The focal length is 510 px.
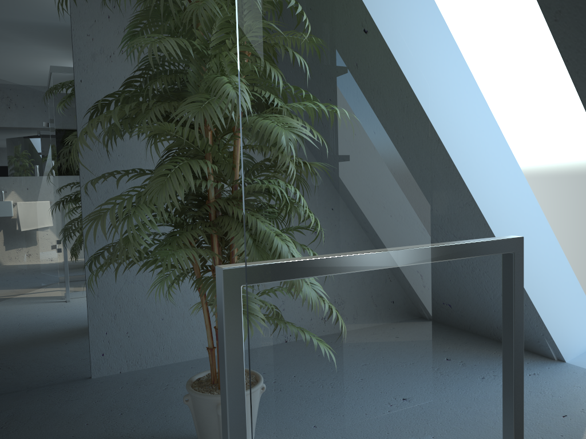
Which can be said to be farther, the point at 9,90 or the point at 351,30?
the point at 9,90

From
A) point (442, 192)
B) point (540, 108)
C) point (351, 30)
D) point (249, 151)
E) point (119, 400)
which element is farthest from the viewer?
point (119, 400)

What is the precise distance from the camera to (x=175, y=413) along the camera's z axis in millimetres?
2215

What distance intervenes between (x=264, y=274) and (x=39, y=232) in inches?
88.8

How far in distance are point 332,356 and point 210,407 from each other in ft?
4.02

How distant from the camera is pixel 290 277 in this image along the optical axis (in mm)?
658

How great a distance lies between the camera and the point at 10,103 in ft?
8.03

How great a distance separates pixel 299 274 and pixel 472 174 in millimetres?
337

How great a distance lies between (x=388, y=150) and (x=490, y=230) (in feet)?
0.79

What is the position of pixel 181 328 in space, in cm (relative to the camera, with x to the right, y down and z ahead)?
(-63, 62, 287)

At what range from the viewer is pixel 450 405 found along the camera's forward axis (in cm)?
80

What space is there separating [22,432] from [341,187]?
204cm

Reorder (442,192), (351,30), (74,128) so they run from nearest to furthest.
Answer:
1. (351,30)
2. (442,192)
3. (74,128)

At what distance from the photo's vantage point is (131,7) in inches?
105

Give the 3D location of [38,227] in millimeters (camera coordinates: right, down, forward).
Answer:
(-1267, 38, 2528)

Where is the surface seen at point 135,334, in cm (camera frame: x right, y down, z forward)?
(-85, 62, 275)

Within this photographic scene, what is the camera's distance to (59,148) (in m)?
2.56

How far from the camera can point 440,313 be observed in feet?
2.56

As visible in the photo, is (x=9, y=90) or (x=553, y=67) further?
(x=9, y=90)

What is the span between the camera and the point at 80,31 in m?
2.56

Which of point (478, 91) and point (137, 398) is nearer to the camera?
point (478, 91)

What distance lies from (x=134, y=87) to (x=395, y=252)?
4.32ft

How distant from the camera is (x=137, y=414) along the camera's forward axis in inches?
87.2
